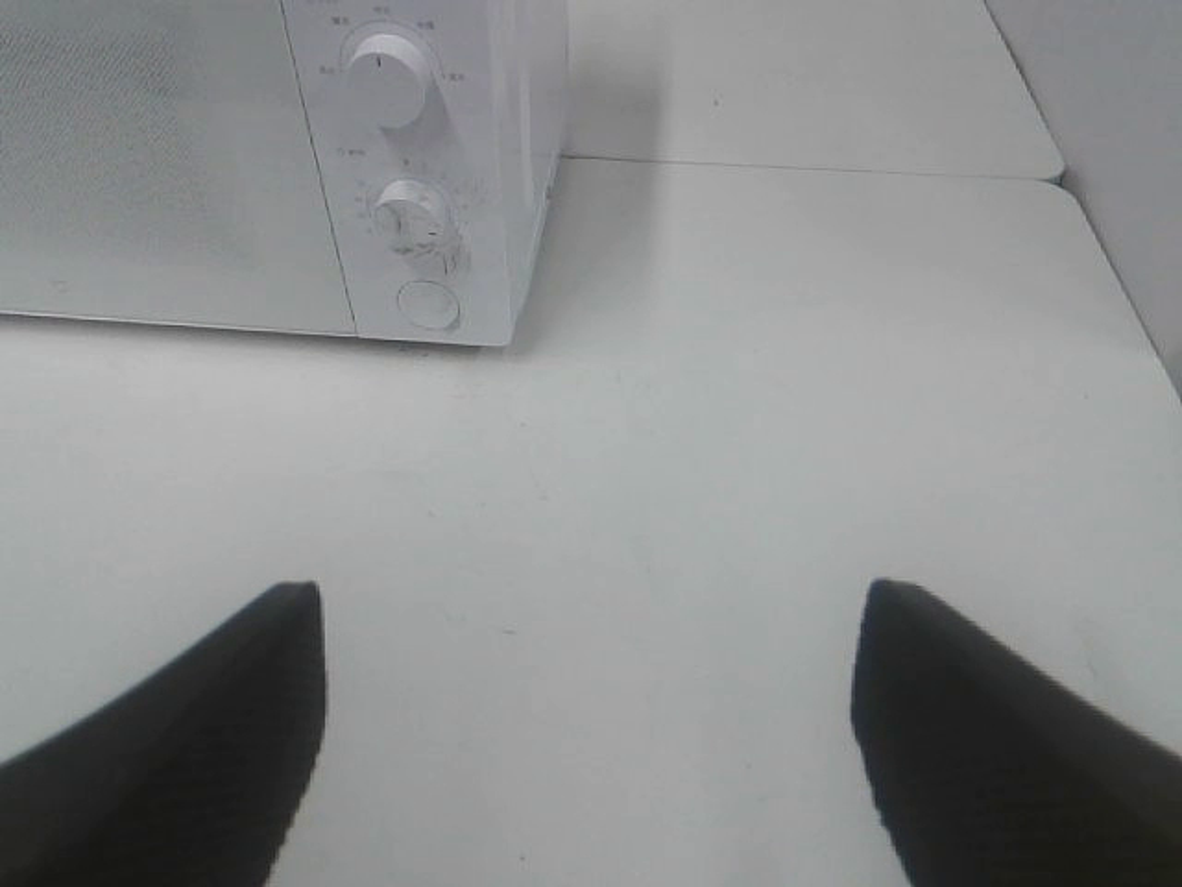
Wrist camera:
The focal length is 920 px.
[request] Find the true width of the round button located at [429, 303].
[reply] 3.4 cm
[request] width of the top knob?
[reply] 3.5 cm
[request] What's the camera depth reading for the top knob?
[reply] 41.3 cm
